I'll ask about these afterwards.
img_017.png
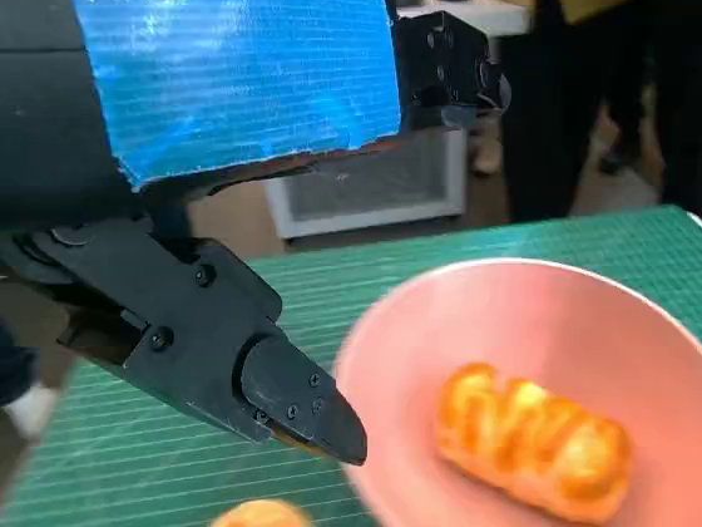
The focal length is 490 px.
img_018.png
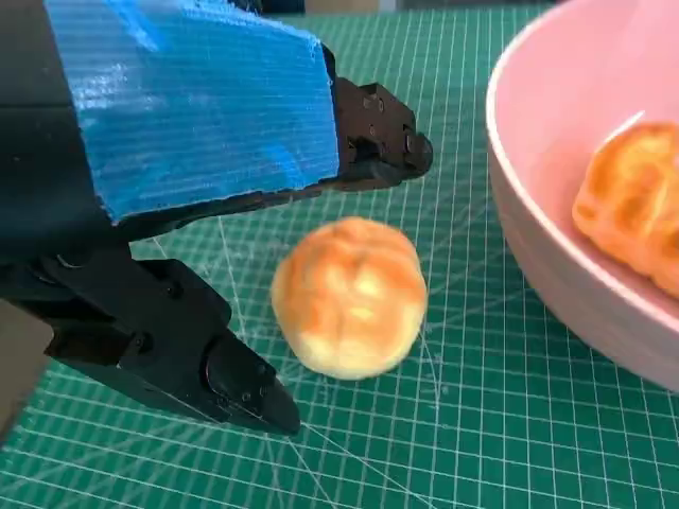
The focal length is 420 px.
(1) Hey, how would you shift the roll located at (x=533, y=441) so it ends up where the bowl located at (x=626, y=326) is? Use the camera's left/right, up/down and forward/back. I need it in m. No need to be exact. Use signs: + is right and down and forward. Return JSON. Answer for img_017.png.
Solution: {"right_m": 0.07, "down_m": -0.06, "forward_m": 0.03}
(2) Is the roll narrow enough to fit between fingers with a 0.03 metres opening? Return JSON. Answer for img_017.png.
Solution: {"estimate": false}
